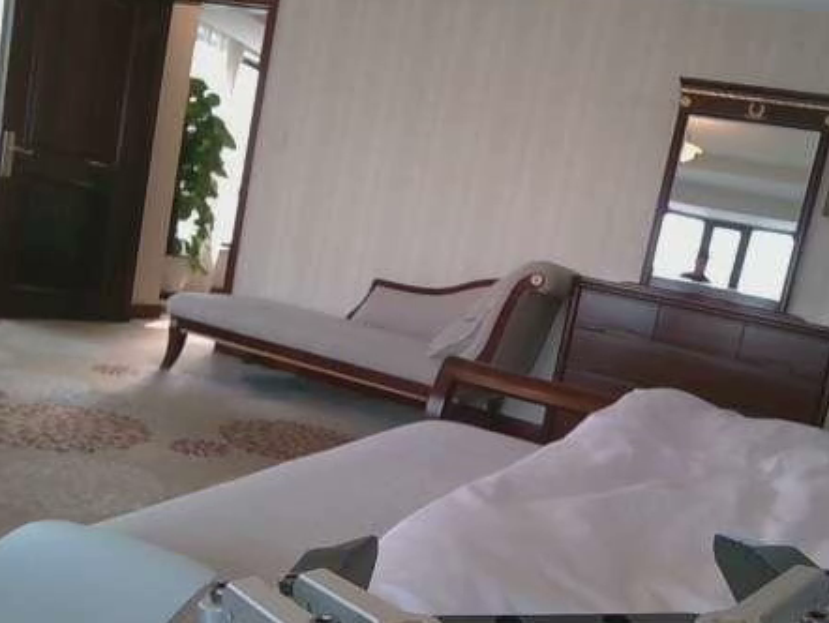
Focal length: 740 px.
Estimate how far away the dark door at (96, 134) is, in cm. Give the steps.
Actual size ≈ 77.9 cm
Edges: (3, 123), (150, 141)
Apparent size = √((150 − 3)² + (141 − 123)²) = 148 px
Distance = focal length × actual size / apparent size = 740 × 77.9 / 148 = 389.5 cm
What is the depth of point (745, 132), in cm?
338.4
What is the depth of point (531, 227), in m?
3.734
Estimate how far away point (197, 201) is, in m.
4.776
